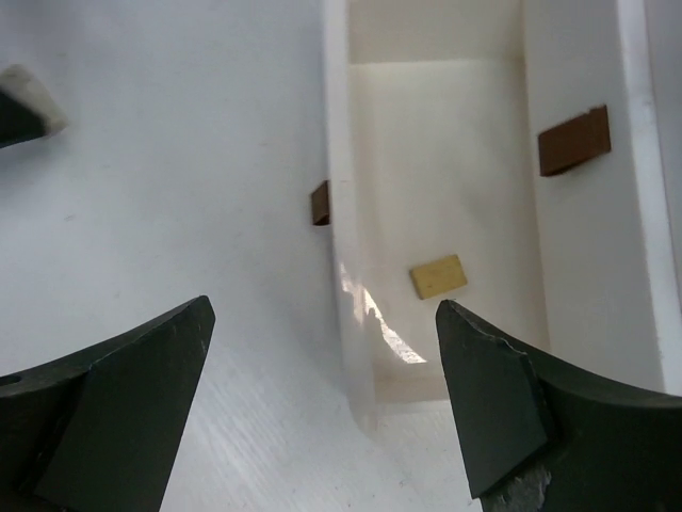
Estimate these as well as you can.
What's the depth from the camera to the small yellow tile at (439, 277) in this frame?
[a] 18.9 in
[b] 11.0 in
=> [b]
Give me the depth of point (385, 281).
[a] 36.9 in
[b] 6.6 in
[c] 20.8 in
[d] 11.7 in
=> [d]
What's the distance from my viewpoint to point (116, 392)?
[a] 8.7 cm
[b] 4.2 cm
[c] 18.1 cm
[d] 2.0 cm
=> [a]
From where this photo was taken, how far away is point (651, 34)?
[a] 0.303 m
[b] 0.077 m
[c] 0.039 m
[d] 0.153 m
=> [d]
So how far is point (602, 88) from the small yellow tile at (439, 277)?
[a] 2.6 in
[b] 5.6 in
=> [b]
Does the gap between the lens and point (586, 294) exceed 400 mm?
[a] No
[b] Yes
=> [a]
